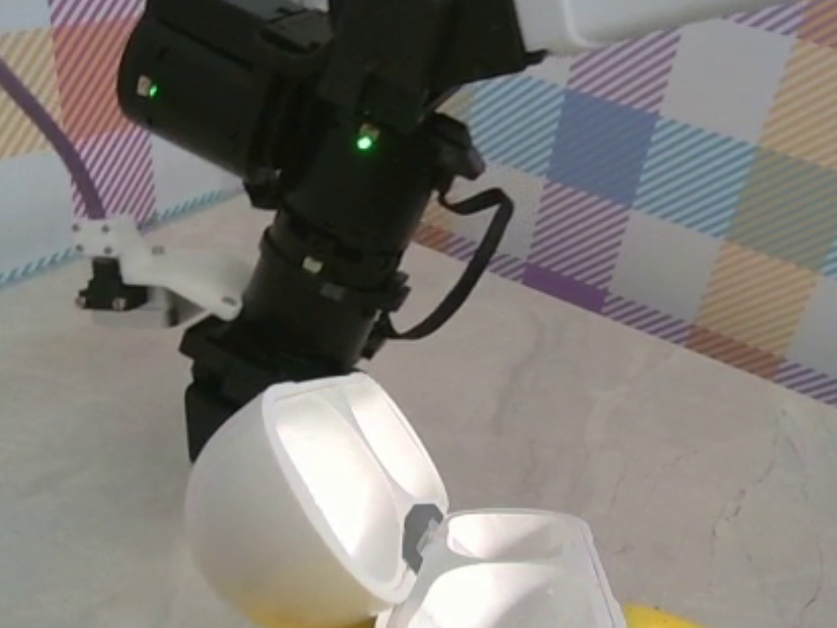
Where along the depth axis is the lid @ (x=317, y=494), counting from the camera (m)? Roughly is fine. 0.07 m
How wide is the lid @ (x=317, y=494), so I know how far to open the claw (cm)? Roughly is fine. 2 cm
